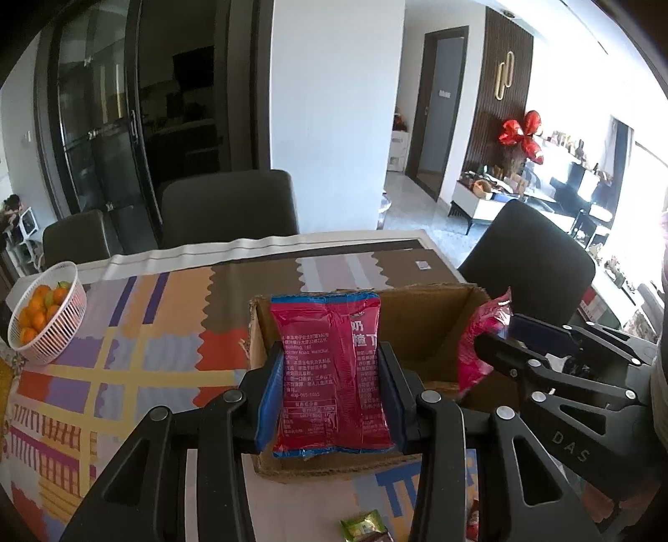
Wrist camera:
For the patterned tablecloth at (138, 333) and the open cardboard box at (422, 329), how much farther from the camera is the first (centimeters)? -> 5.6
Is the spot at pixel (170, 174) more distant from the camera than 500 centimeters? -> no
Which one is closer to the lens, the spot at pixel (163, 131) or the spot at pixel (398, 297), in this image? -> spot at pixel (398, 297)
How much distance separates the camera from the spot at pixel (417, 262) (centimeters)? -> 51.6
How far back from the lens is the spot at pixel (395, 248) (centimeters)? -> 55.3
